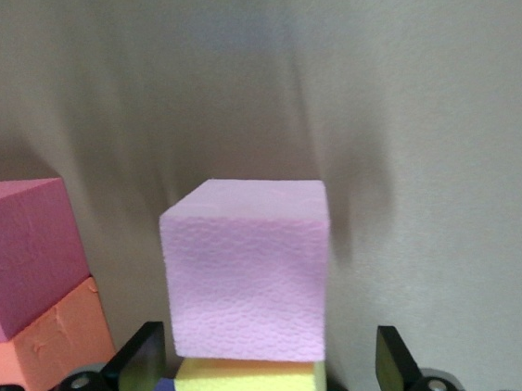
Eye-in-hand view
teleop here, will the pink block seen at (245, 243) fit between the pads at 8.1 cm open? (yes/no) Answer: Yes.
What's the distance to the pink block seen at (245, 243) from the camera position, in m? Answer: 0.121 m.
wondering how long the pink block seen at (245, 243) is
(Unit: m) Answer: 0.080 m.
